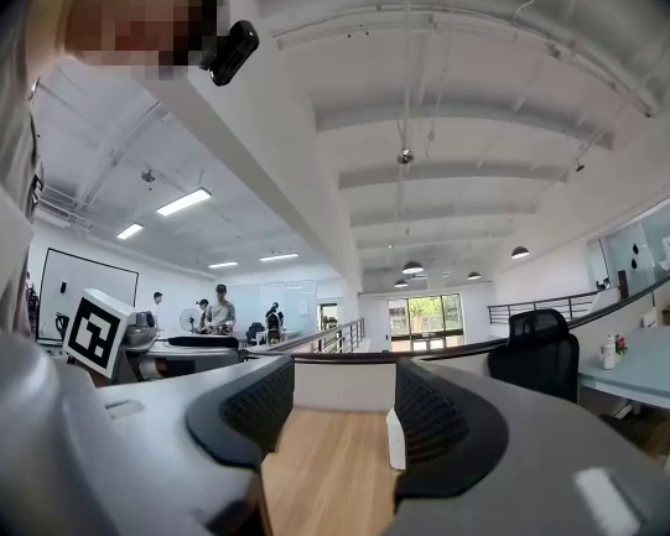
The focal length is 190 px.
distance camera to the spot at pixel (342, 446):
52.6 cm
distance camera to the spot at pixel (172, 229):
442.3 cm
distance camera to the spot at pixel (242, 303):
594.1 cm
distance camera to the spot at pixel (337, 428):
64.2 cm
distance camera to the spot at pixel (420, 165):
305.5 cm
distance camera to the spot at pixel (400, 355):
87.4 cm
